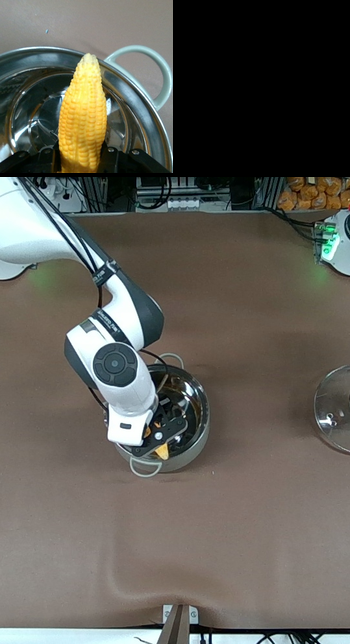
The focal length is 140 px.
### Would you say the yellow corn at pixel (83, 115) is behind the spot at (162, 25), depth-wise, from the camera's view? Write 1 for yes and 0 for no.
0

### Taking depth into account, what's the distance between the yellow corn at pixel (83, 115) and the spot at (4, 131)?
14.0 centimeters

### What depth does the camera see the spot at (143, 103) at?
13.7 centimeters

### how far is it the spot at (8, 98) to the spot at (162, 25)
26.8 centimeters

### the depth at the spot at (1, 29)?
27.1 centimeters

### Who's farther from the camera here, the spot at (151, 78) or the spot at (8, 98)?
the spot at (151, 78)

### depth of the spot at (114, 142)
17.7 centimeters

